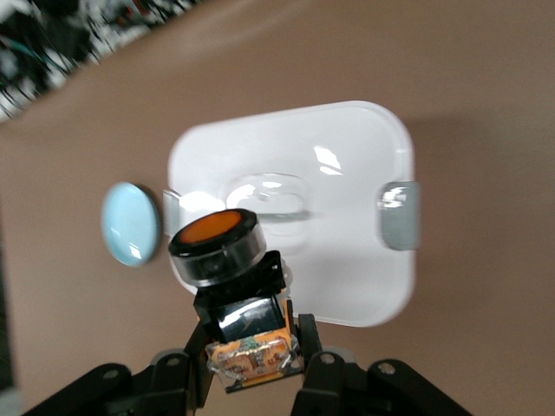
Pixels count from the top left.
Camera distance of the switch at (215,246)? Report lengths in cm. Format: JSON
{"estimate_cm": 12.2}
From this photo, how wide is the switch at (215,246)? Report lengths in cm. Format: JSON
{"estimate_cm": 3.7}
